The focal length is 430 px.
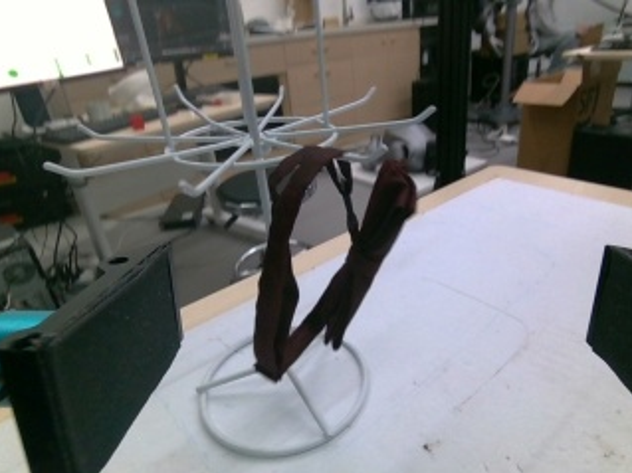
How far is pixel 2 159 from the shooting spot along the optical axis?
2255 mm

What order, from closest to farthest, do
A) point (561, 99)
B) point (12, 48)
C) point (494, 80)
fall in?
1. point (12, 48)
2. point (561, 99)
3. point (494, 80)

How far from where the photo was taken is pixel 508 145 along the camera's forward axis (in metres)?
2.899

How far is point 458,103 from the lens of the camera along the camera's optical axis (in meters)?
1.487

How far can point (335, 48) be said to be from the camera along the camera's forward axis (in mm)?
2932

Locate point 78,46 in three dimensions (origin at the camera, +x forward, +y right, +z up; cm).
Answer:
(147.4, -79.0, 63.5)

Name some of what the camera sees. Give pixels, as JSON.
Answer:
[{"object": "dark red strap", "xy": [327, 268]}]

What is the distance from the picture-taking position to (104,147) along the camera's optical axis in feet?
4.120

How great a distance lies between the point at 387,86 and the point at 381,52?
25.3cm

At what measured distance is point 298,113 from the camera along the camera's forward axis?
2.924 m

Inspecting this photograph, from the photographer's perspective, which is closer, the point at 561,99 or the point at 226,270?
the point at 226,270

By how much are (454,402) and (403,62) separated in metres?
3.397

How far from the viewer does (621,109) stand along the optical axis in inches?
123.21

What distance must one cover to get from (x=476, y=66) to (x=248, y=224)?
8.288 ft

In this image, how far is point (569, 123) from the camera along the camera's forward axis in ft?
6.793

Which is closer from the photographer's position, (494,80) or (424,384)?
(424,384)

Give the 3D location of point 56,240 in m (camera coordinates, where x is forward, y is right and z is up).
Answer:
(2.271, -1.324, -0.020)

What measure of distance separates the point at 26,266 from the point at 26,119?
19.97 inches
